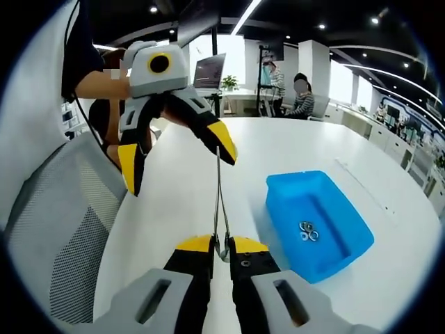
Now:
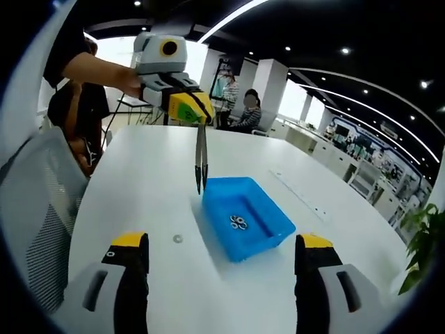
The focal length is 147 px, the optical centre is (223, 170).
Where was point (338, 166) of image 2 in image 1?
[395, 153]
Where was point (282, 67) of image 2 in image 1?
[323, 48]
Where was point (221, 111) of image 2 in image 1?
[273, 100]
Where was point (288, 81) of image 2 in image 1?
[332, 61]
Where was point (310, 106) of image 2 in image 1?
[358, 87]
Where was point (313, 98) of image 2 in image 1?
[360, 78]
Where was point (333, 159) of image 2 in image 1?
[389, 145]
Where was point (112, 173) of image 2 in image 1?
[157, 174]
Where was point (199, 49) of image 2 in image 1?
[235, 40]
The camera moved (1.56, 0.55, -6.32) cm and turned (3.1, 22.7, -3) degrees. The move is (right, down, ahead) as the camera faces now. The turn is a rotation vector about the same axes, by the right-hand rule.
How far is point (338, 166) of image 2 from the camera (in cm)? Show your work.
Same point in image 1: (395, 153)
Lens distortion: too large to triangulate
Depth ≈ 186.8 cm
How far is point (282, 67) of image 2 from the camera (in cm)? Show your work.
Same point in image 1: (323, 48)
Lens distortion: too large to triangulate
Depth ≈ 336.0 cm
